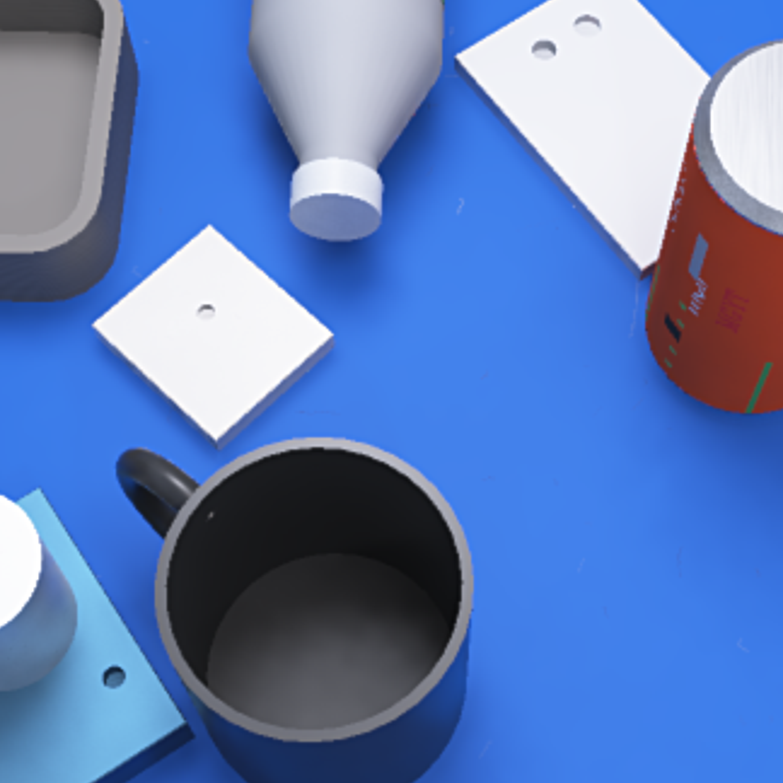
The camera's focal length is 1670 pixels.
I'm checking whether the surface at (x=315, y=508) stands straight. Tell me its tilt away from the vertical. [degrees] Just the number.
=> 0
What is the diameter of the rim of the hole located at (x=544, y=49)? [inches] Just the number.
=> 0.4
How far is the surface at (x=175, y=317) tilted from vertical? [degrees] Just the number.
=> 90
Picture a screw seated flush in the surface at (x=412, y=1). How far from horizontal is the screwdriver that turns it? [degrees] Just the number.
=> 45
